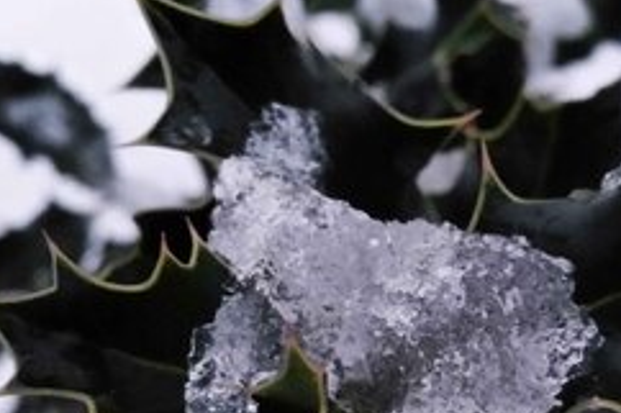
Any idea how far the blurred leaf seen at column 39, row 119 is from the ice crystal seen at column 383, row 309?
4.2 inches
